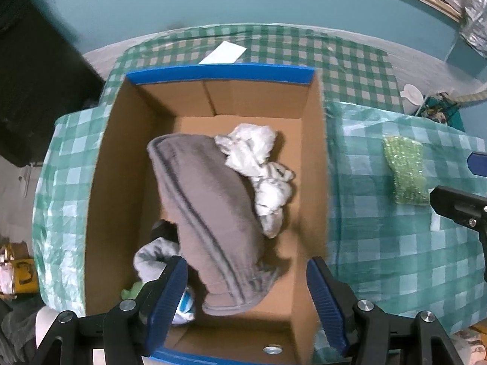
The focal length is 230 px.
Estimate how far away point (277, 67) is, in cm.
20.3
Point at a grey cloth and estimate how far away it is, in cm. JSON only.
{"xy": [204, 196], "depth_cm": 22.7}
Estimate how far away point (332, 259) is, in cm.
27.4
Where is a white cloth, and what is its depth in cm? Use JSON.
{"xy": [247, 146], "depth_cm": 26.4}
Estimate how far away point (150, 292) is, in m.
0.082
